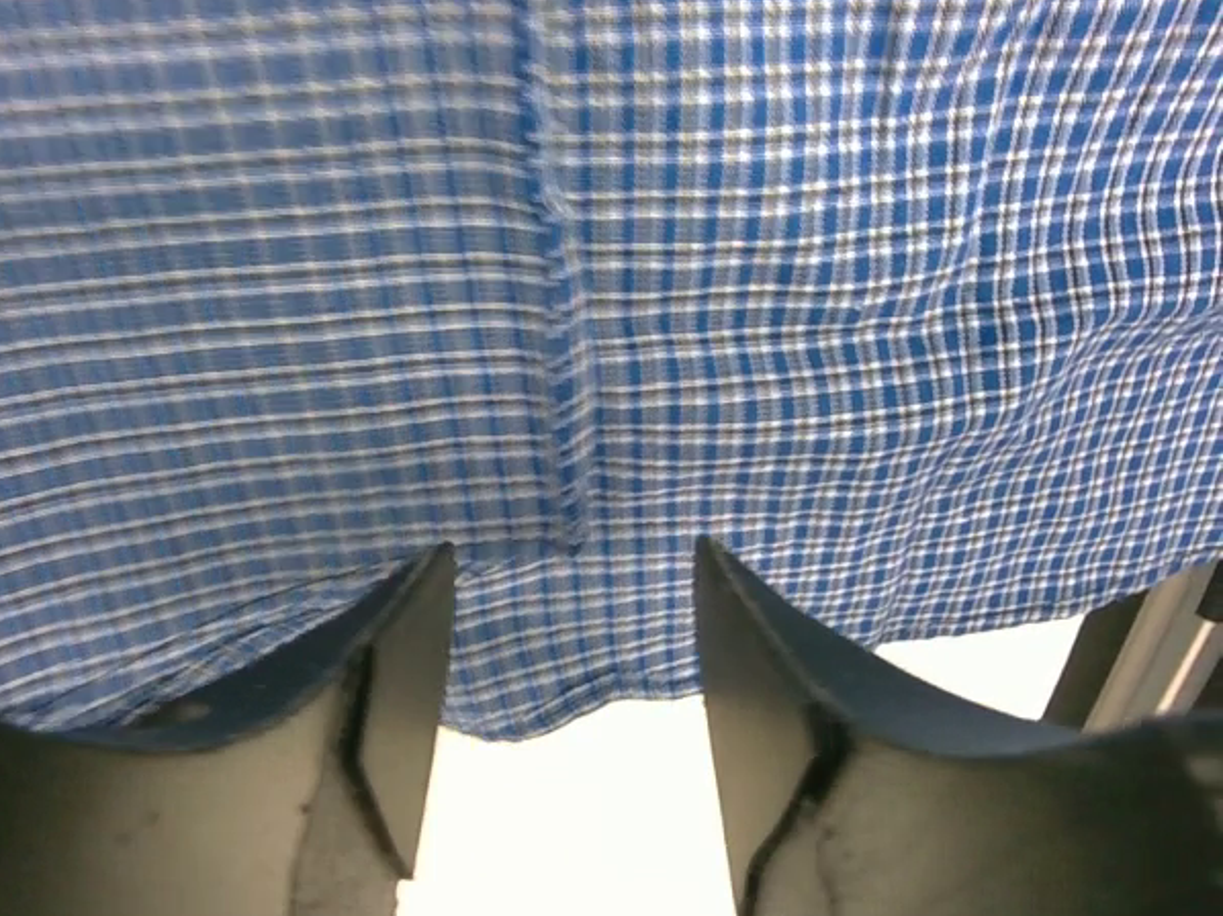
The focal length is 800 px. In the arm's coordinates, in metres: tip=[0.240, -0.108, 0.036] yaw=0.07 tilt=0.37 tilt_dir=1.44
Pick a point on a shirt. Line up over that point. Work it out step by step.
Shirt: at (733, 272)
Spot straight below the gripper: (562, 485)
Offset right in the image ~ 0.033 m
Offset up in the image ~ 0.045 m
Image right, in the arm's axes = (cos(yaw), sin(yaw)) = (cos(0.07), sin(0.07)) = (0.998, 0.070)
Image up, in the arm's axes = (-sin(yaw), cos(yaw)) = (-0.070, 0.998)
Move = offset right * image right + offset up * image up = 0.033 * (0.998, 0.070) + 0.045 * (-0.070, 0.998) = (0.030, 0.047) m
New position = tip + move = (0.240, -0.108) + (0.030, 0.047) = (0.270, -0.061) m
Distance to move = sqrt(0.030**2 + 0.047**2) = 0.056 m
Lined up already (within 0.02 m)? 0.056 >= 0.02, so no
